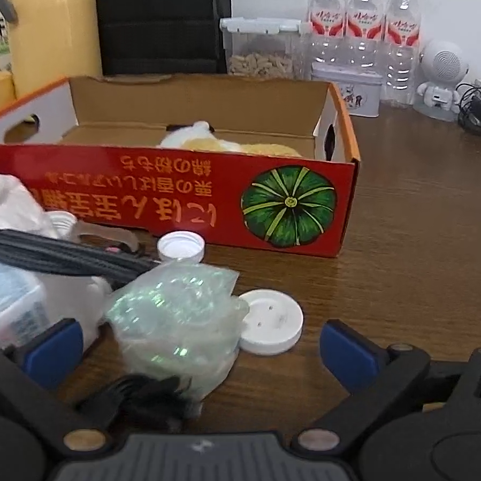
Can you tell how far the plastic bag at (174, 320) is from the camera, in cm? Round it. It's roughly 16 cm from the lens.
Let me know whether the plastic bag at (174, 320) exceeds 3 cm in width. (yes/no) yes
